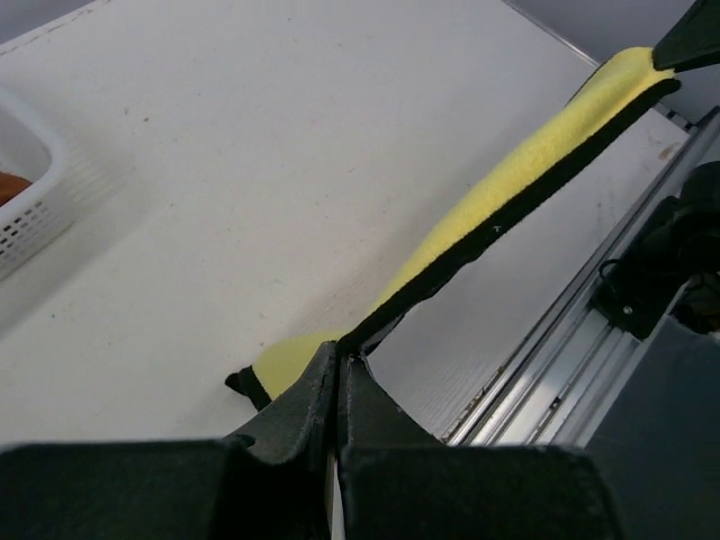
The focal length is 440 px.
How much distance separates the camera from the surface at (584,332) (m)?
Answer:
Around 0.476m.
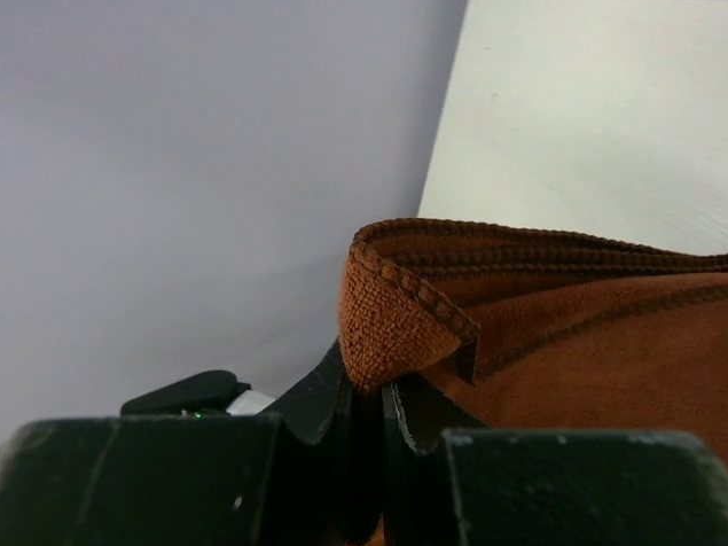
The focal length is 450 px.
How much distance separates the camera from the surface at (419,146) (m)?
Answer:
Around 0.609m.
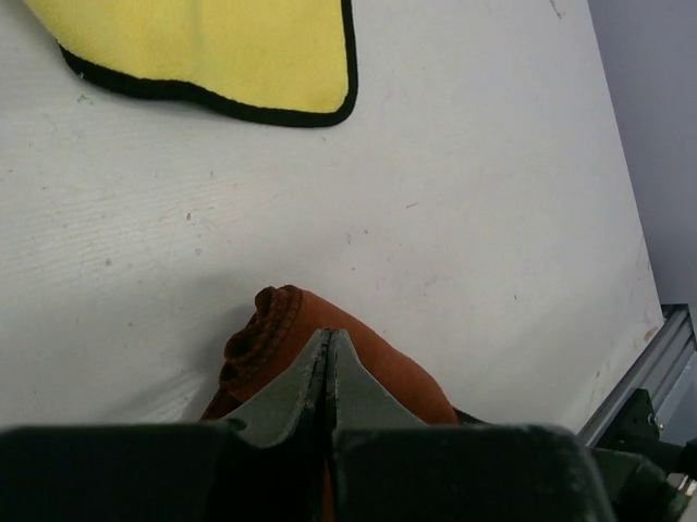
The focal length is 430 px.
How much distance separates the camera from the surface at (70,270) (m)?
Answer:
Around 0.189m.
